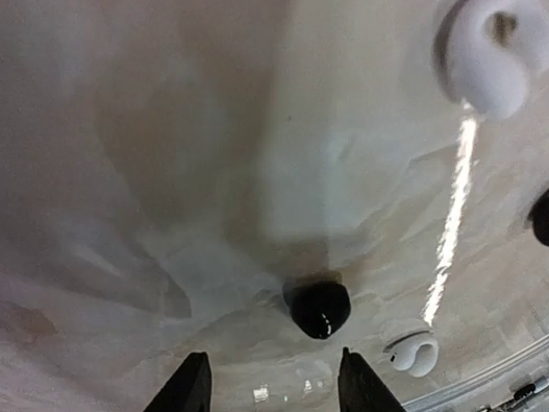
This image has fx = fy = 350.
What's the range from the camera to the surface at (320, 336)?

Roughly 4.1 in

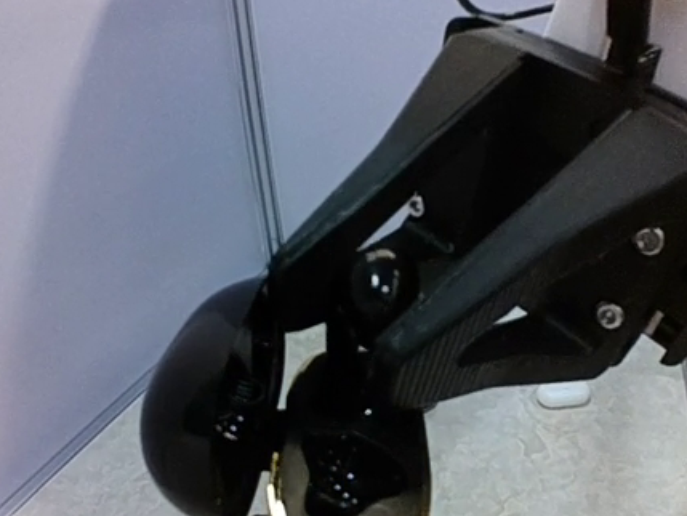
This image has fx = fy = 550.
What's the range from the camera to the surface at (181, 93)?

Roughly 31.3 in

